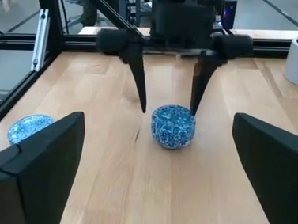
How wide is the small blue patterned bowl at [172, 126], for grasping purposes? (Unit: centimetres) 5.9
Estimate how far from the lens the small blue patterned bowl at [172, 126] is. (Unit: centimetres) 34.2
